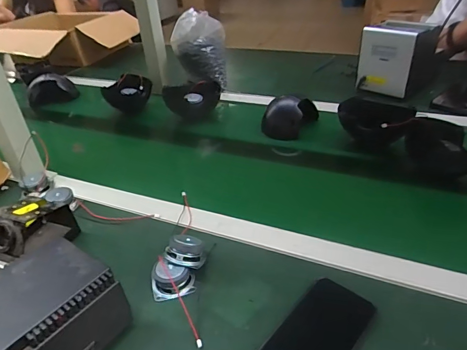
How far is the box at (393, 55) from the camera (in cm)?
86.7
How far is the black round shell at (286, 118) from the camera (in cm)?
78.6
